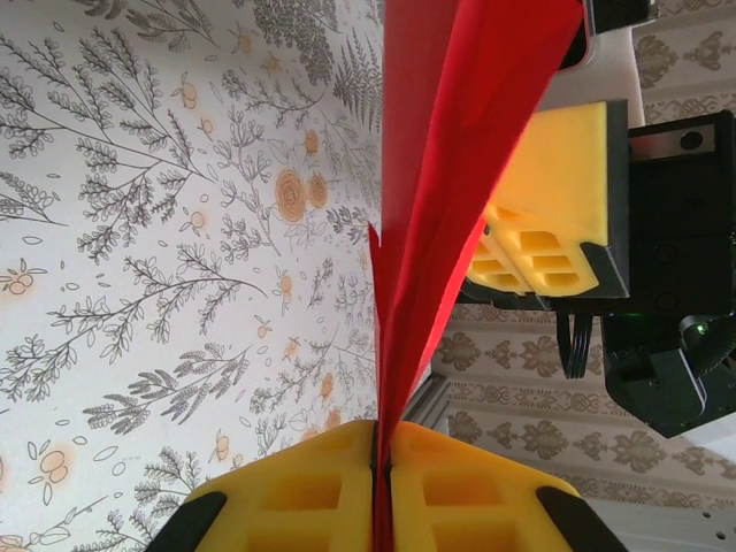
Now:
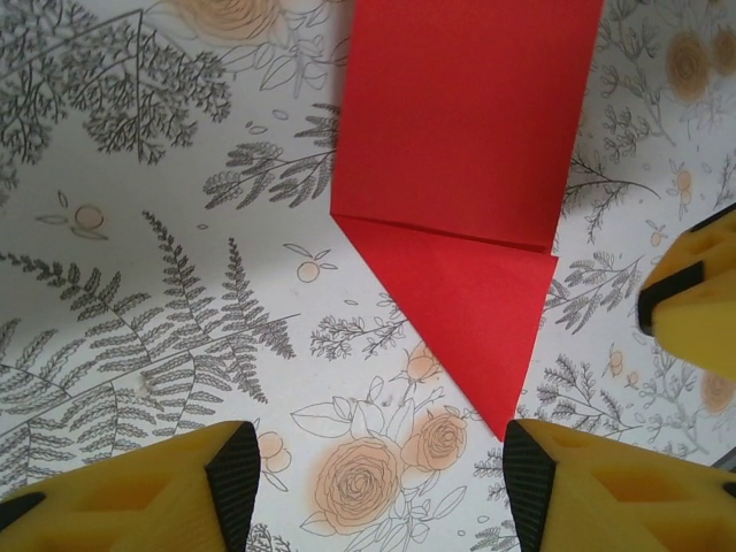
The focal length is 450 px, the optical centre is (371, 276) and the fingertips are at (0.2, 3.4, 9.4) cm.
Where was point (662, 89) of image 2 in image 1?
[272, 208]
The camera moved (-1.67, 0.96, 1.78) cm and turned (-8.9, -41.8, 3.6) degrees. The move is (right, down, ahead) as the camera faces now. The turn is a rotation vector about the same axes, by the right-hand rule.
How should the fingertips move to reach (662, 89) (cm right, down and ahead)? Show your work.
In image 1: (272, 208)
Lens distortion: too large to triangulate
Depth ≈ 25.2 cm
Right of the camera ≈ 16.5 cm
Down from the camera ≈ -10.7 cm
Offset = (right, down, depth) - fingertips = (16.5, -10.7, 25.2) - (0.2, 3.4, 9.4) = (16.3, -14.1, 15.8) cm
If I closed now, would that point be between the fingertips? no
